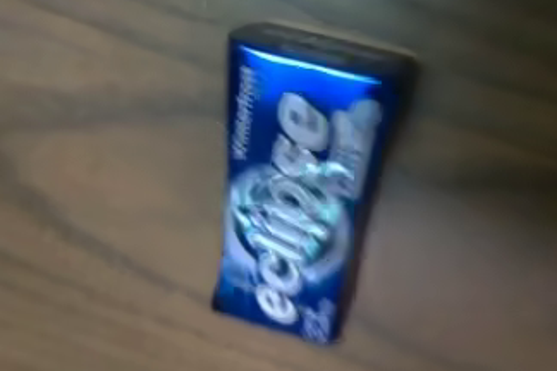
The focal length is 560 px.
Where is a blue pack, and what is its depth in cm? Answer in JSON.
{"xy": [317, 85], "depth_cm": 11.9}
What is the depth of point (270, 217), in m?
0.14
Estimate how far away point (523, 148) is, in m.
0.14
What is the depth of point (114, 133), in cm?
15.7
